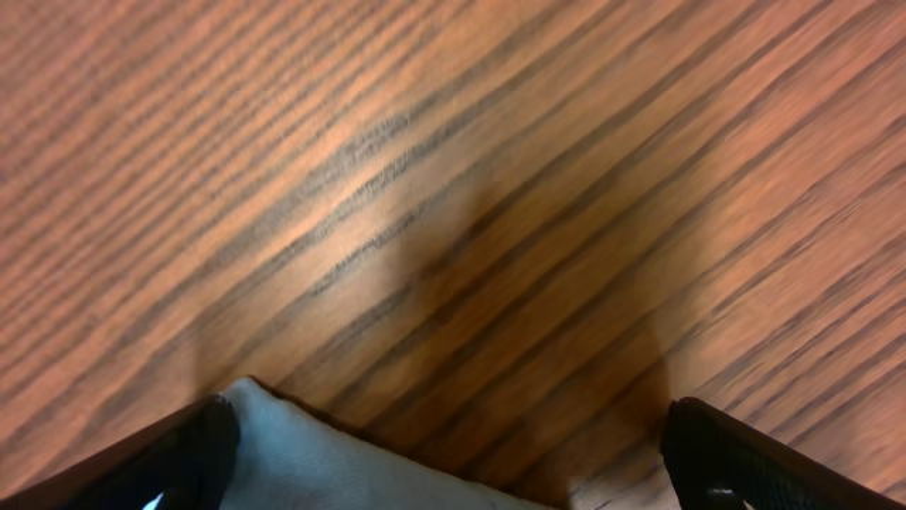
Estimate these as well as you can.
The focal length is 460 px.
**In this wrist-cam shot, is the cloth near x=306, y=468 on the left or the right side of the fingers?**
Left

